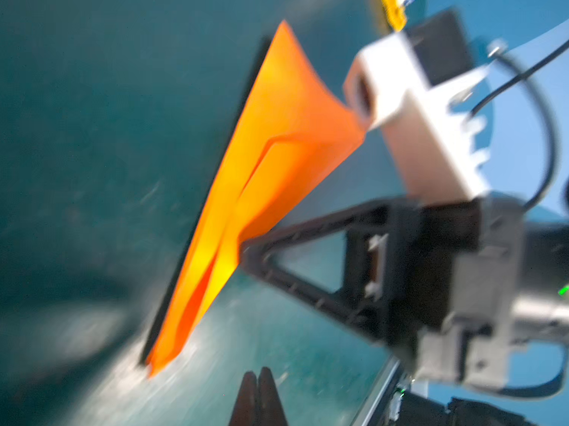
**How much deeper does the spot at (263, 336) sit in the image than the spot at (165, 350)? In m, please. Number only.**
0.056

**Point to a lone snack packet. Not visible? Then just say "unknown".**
unknown

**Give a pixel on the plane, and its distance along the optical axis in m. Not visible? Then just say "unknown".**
(271, 162), 0.160 m

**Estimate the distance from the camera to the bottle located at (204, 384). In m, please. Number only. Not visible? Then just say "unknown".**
unknown

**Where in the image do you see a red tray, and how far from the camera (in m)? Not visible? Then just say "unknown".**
unknown

